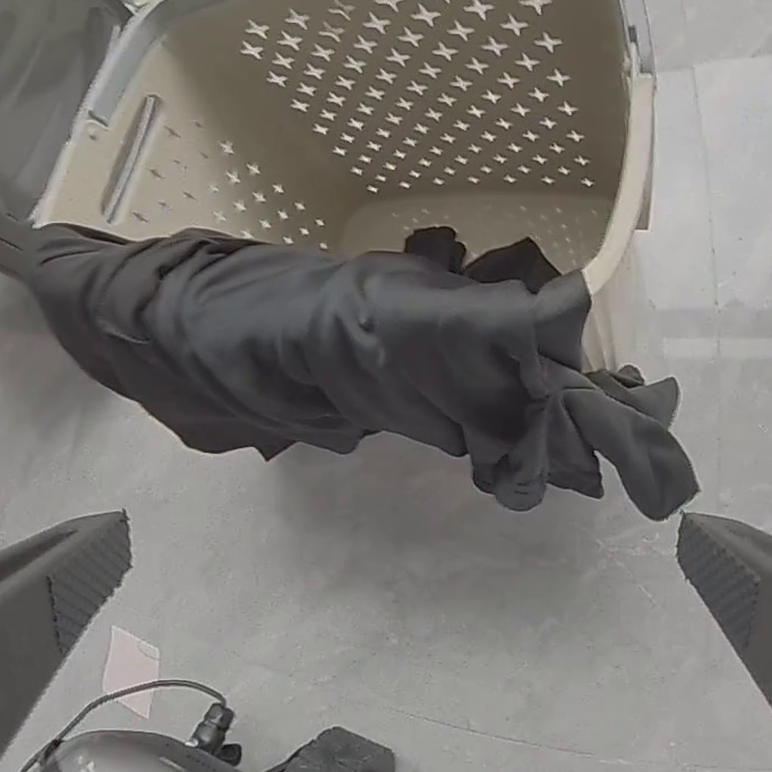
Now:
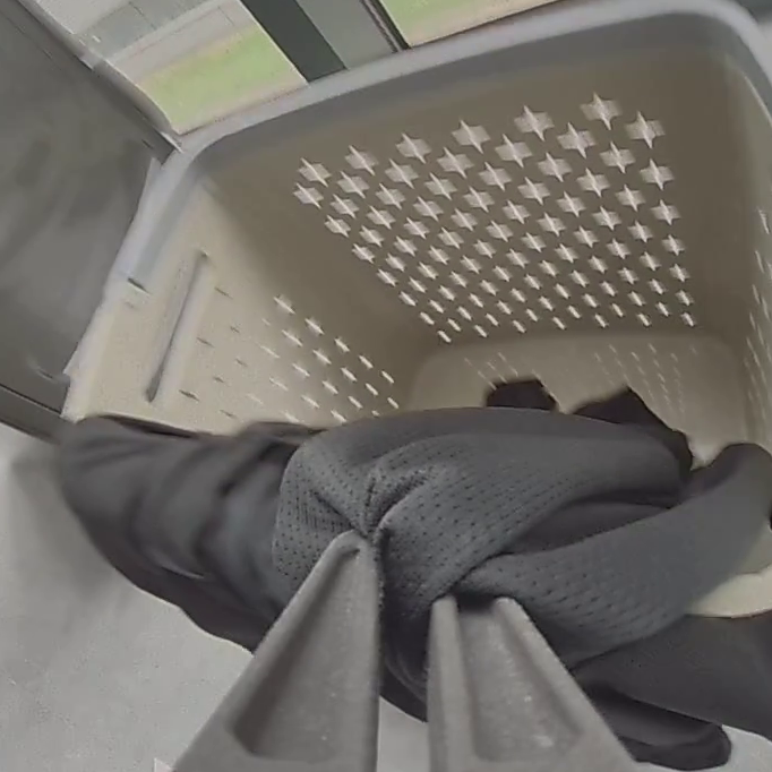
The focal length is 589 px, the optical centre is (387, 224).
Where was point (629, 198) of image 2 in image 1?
[528, 65]
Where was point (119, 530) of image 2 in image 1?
[75, 308]
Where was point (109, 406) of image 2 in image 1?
[69, 218]
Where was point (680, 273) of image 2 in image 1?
[575, 137]
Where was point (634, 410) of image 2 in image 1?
[528, 254]
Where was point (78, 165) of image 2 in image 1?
[45, 28]
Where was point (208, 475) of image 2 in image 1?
[150, 262]
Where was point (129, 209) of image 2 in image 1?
[90, 66]
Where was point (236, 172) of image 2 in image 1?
[187, 25]
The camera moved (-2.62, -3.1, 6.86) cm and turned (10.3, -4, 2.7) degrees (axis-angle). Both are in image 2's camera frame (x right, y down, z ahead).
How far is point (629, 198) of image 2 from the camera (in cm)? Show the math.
Same point in image 1: (528, 65)
Lens distortion: too large to triangulate
Depth ~ 36.3 cm
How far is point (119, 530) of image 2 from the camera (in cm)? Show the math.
Same point in image 1: (75, 308)
Lens distortion: too large to triangulate
Depth ~ 24.7 cm
